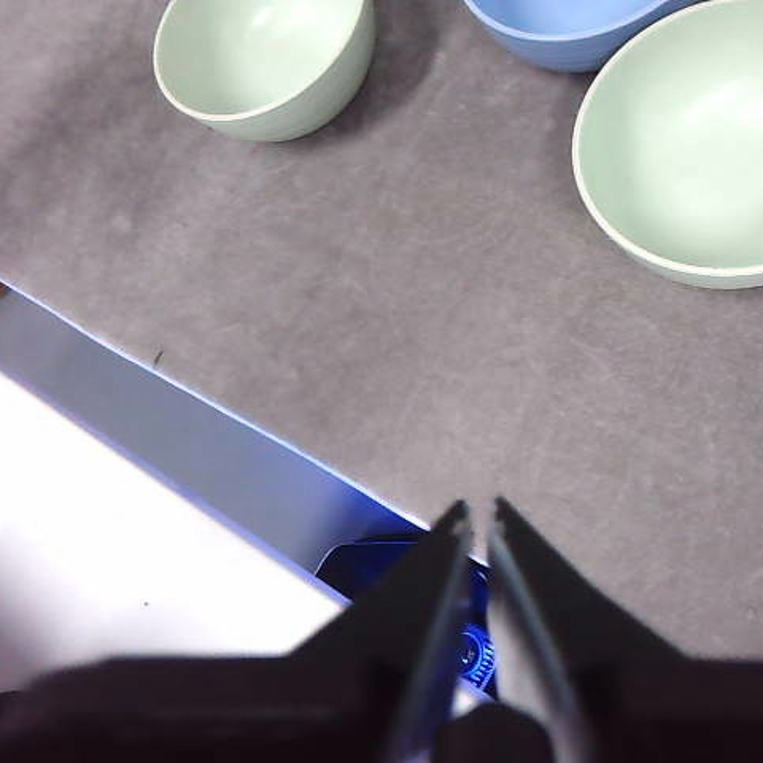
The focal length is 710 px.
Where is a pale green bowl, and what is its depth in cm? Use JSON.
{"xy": [261, 62], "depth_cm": 45.9}
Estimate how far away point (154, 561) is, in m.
0.38
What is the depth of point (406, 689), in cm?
7.0
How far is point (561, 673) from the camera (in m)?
0.07
